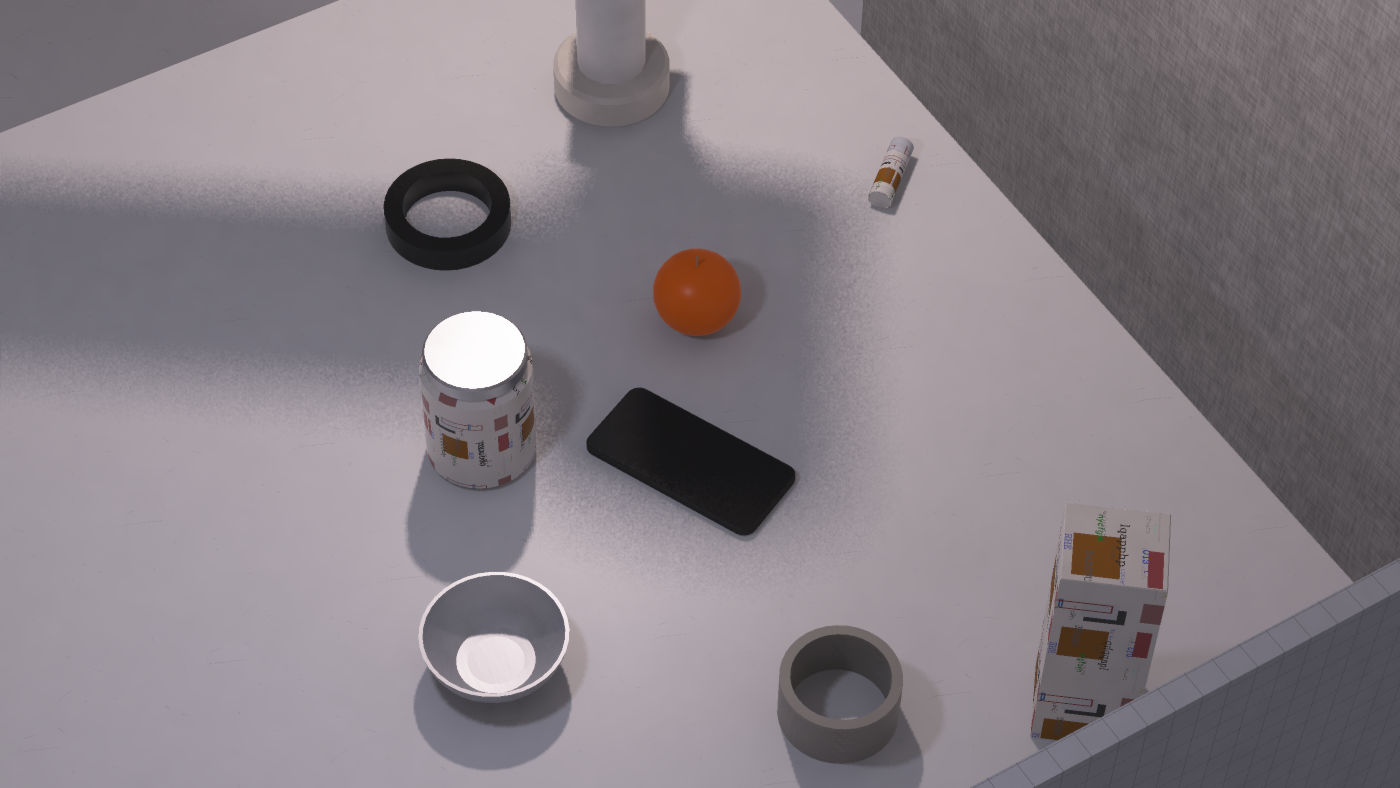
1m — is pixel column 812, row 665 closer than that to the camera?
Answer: nope
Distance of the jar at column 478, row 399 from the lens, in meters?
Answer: 2.25
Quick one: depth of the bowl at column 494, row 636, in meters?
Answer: 2.25
